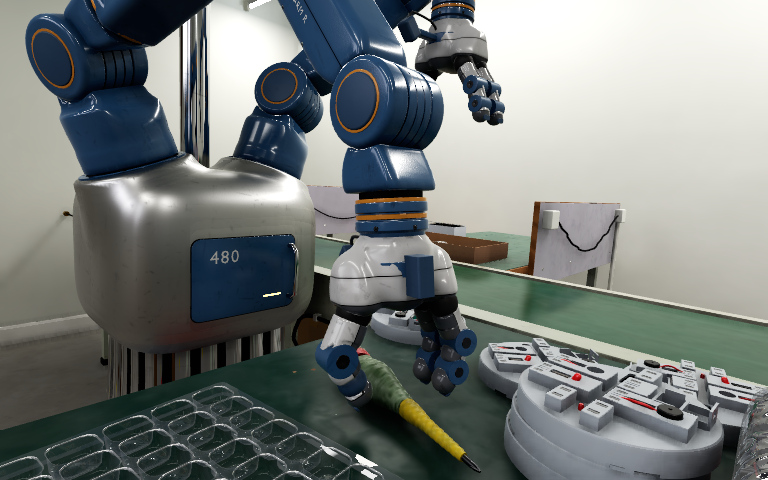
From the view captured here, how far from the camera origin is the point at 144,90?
0.667 meters

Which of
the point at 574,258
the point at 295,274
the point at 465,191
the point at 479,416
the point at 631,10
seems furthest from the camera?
the point at 465,191

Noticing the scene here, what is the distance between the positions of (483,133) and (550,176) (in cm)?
43.8

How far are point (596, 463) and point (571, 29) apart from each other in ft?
7.014

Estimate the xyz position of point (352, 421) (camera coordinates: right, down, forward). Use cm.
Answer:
(-2.6, 14.9, 35.3)

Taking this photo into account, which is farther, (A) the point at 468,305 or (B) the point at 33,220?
(B) the point at 33,220

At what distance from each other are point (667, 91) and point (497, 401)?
1.828 m

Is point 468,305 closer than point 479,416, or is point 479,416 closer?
point 479,416

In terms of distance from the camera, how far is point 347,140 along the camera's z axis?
33.3 cm

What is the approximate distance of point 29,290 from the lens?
2.307 m

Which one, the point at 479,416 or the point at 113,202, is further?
the point at 113,202

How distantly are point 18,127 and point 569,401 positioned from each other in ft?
9.296

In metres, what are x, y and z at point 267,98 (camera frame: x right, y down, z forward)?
(-0.225, -0.274, 0.832)

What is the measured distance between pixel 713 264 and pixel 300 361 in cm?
179.9

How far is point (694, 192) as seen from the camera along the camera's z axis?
65.98 inches

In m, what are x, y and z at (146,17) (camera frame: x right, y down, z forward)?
(-0.297, -0.278, 0.537)

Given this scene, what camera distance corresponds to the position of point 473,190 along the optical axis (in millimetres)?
2342

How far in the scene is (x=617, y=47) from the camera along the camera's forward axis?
72.00 inches

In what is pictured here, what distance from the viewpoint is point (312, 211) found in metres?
0.806

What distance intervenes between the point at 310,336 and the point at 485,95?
4.492 feet

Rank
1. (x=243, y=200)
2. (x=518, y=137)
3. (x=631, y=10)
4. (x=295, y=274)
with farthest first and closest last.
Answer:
1. (x=518, y=137)
2. (x=631, y=10)
3. (x=295, y=274)
4. (x=243, y=200)

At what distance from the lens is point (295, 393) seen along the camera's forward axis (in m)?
0.394

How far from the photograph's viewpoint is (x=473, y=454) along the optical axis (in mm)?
318
